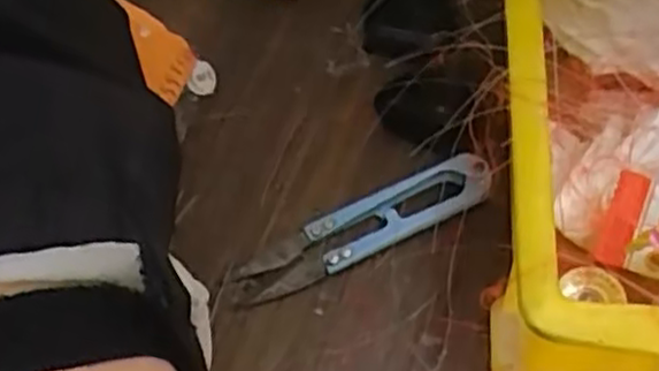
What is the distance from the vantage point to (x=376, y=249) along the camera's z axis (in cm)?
28.5

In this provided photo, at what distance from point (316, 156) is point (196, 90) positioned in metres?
0.060

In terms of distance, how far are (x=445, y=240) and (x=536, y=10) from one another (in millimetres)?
84

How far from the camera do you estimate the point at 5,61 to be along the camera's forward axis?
0.213 meters

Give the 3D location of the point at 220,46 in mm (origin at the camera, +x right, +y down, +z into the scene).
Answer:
(-45, -57, 346)

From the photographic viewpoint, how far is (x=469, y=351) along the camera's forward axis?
0.864ft

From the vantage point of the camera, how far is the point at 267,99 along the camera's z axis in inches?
13.02

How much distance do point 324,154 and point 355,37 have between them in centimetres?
6.0

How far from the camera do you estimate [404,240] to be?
0.944 ft

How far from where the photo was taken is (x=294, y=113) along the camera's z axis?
0.325 meters

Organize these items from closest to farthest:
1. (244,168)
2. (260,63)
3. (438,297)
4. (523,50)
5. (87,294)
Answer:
(87,294) → (523,50) → (438,297) → (244,168) → (260,63)

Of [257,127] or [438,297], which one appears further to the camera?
[257,127]

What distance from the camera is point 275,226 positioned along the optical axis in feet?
0.960

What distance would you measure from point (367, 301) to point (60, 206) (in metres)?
0.116

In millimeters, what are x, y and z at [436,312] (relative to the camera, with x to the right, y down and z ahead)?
(36, 43, 272)

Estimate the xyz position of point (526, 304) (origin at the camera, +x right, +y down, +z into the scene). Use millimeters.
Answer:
(48, 29, 196)

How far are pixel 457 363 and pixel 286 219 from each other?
3.14 inches

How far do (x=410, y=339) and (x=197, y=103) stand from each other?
5.25 inches

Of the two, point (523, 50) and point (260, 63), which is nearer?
point (523, 50)

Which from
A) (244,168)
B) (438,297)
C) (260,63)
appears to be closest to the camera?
(438,297)

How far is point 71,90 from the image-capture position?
0.217 meters

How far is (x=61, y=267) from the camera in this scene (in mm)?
175

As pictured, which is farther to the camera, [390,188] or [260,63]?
[260,63]
